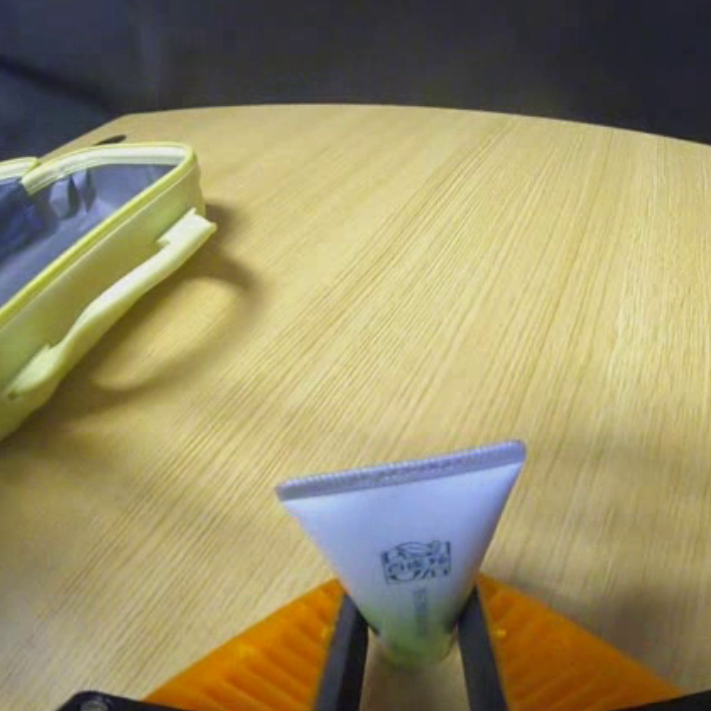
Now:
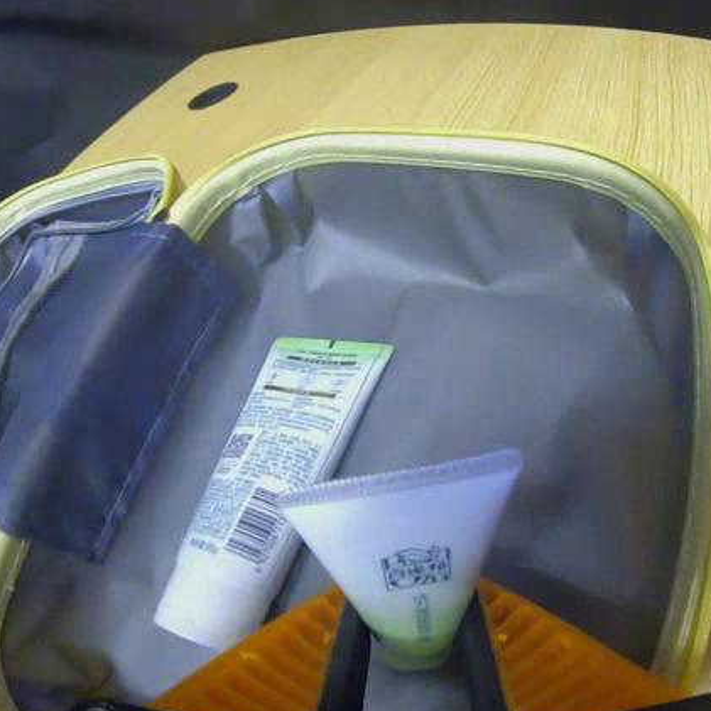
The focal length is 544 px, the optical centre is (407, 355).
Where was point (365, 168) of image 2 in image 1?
[105, 164]
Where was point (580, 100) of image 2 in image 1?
[287, 146]
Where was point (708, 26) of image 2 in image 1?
[426, 94]
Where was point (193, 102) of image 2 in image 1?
[93, 144]
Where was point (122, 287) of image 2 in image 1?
out of view
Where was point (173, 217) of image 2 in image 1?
[19, 180]
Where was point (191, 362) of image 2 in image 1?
[1, 249]
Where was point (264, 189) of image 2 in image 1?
[65, 175]
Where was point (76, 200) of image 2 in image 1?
out of view
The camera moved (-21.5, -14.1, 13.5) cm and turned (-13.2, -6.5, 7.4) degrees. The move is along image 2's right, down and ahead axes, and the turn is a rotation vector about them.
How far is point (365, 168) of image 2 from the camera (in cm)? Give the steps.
In image 1: (105, 164)
Lens distortion: too large to triangulate
Depth by eye ≈ 21.4 cm
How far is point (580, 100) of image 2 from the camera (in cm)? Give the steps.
In image 1: (287, 146)
Lens distortion: too large to triangulate
Depth by eye ≈ 30.6 cm
